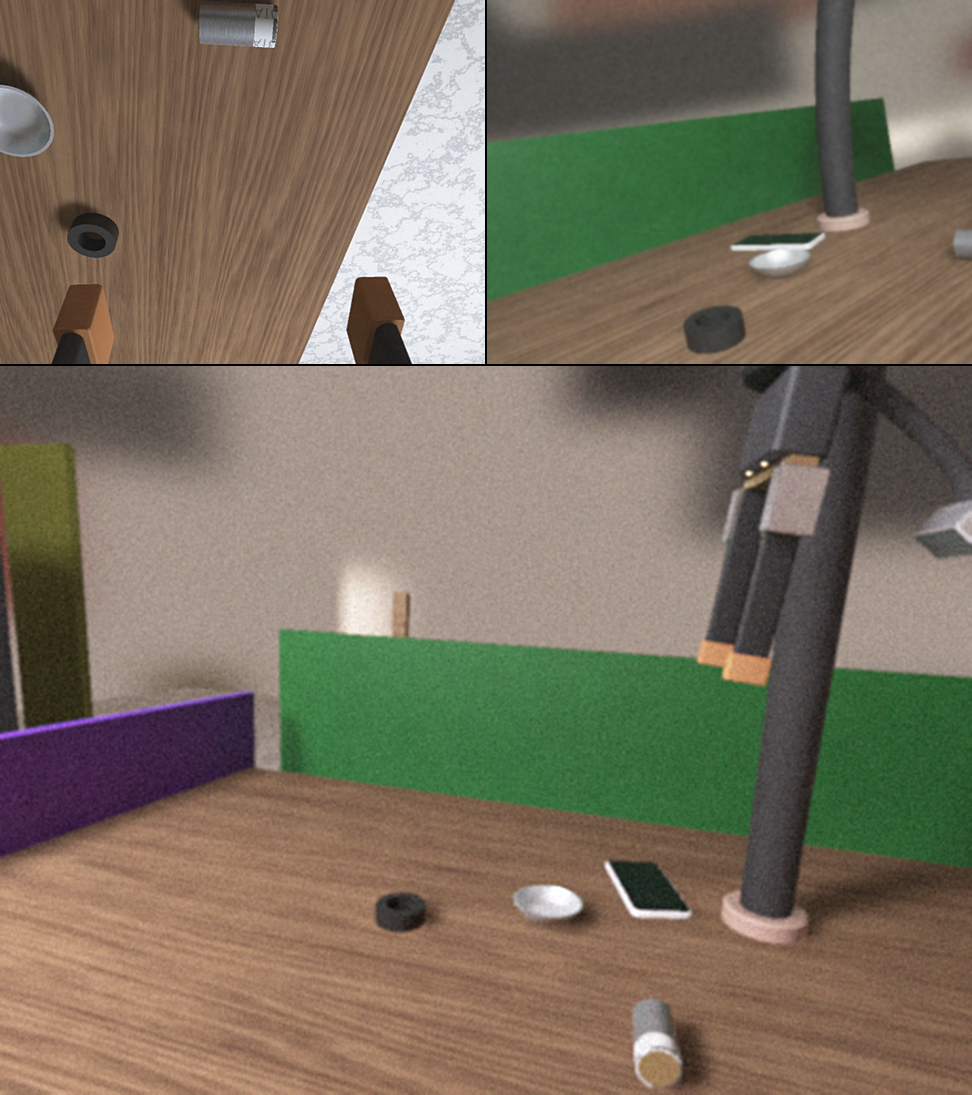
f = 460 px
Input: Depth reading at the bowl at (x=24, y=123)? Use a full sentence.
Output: From where the picture was taken, the bowl at (x=24, y=123) is about 44.9 centimeters away.
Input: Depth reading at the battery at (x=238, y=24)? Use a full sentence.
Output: From where the picture was taken, the battery at (x=238, y=24) is about 36.0 centimeters away.
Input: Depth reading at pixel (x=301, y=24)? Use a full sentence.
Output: From where the picture was taken, pixel (x=301, y=24) is about 39.2 centimeters away.
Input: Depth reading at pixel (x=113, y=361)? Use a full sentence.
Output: From where the picture was taken, pixel (x=113, y=361) is about 72.1 centimeters away.
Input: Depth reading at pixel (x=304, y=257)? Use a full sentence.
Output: From where the picture was taken, pixel (x=304, y=257) is about 57.3 centimeters away.
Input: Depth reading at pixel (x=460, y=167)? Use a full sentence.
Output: From where the picture was taken, pixel (x=460, y=167) is about 125.3 centimeters away.
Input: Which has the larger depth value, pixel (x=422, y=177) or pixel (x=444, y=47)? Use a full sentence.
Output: Between pixel (x=422, y=177) and pixel (x=444, y=47), the one lying at greater depth is pixel (x=422, y=177).
